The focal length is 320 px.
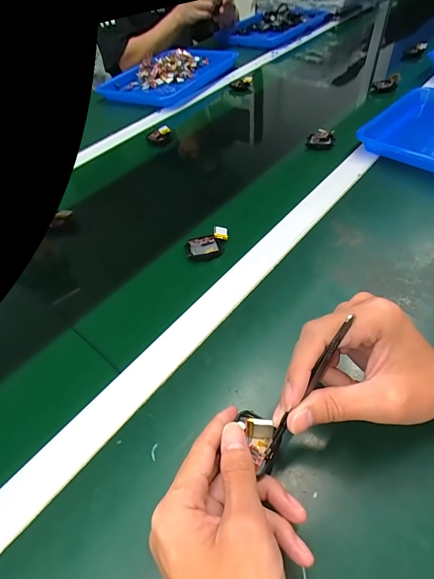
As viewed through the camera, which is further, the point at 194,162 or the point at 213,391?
the point at 194,162

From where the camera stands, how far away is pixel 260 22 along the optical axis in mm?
1051

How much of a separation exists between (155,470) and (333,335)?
0.596 ft

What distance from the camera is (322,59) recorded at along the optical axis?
3.788 feet

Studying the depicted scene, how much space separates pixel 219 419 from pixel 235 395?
2.25 inches

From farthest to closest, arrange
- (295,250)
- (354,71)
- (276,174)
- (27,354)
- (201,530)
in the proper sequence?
(354,71), (27,354), (276,174), (295,250), (201,530)

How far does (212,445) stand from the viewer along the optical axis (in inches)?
8.66

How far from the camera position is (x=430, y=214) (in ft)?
1.429

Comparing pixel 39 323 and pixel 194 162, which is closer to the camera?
pixel 39 323

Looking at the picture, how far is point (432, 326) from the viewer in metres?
0.326

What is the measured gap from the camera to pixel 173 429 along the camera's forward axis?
0.923 feet

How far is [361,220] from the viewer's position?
43.9 centimetres

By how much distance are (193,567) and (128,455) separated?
0.125 m

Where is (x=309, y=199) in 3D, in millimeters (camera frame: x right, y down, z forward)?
(155, -152, 540)

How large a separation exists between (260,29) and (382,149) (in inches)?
32.98

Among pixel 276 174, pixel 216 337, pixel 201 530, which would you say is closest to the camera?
pixel 201 530

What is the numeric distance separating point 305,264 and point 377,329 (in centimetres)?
19.8

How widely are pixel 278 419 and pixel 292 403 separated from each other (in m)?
0.022

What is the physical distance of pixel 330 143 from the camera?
558 mm

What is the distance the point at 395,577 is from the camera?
0.694ft

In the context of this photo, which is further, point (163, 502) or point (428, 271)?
point (428, 271)

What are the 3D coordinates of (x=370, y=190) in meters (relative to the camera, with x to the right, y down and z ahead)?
(0.228, -0.147, 0.478)

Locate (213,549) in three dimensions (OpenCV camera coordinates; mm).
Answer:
(-2, 133, 165)
